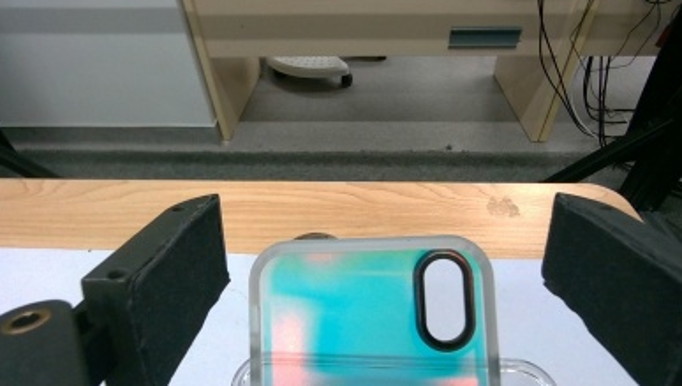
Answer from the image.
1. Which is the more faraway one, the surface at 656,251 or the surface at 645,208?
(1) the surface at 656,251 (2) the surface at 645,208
(2)
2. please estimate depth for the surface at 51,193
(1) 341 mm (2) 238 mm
(1)
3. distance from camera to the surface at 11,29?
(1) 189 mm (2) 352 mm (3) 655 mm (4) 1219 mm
(4)
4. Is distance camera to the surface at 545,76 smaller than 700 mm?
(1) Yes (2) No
(2)
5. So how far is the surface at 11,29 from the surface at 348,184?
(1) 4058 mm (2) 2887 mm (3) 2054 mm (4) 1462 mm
(4)
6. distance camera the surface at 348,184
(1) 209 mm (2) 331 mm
(2)
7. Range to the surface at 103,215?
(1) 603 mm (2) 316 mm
(2)
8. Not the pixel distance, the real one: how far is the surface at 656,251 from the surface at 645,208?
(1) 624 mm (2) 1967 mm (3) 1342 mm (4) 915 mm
(3)
